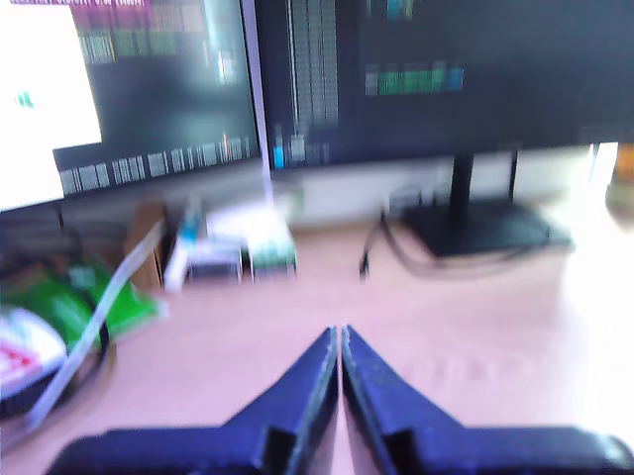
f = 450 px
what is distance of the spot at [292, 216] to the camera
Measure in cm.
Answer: Roughly 61.8 cm.
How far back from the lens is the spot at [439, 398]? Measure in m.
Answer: The spot at [439, 398] sits about 0.324 m away.
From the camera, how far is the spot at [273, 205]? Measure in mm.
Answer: Roughly 505 mm.
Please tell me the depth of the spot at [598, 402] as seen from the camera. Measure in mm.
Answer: That's 317 mm.
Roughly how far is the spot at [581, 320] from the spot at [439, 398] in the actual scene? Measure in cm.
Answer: Best guess: 17.3 cm.
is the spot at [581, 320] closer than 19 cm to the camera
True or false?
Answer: false
